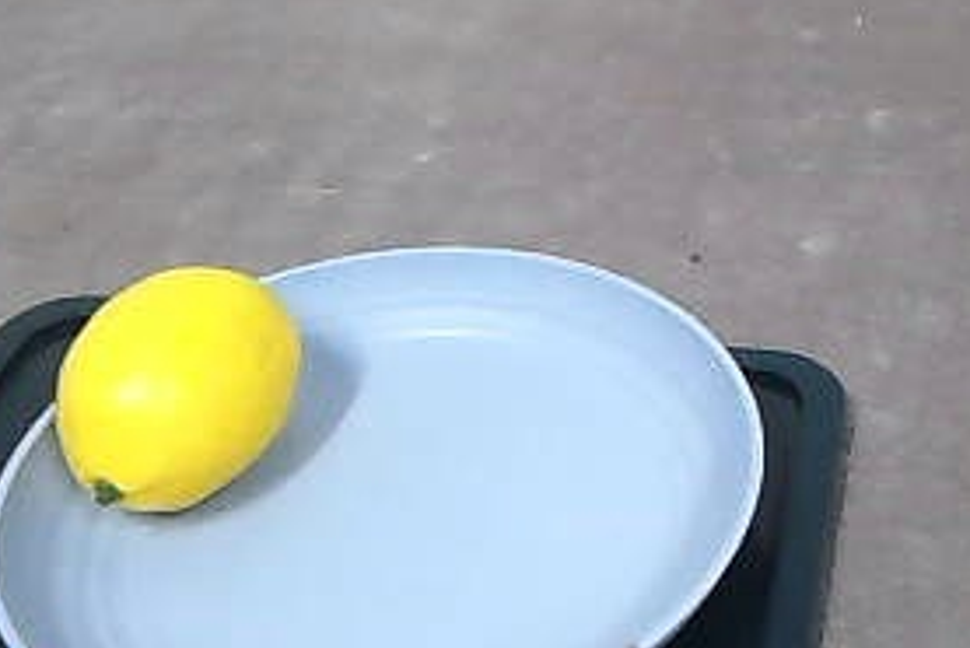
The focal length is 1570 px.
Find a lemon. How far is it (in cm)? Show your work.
Position in the image: (173, 390)
Opposite edges: (79, 482), (270, 291)
Apparent span = √((270 − 79)² + (482 − 291)²) = 270 px
Actual span ≈ 7.1 cm
Distance from the camera = focal length × actual span / apparent span = 1570 × 7.1 / 270 = 41.3 cm
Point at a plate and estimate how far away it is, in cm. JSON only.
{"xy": [509, 481], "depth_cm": 43.0}
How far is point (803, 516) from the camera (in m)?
0.42
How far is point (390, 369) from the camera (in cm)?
47.0
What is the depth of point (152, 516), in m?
0.43
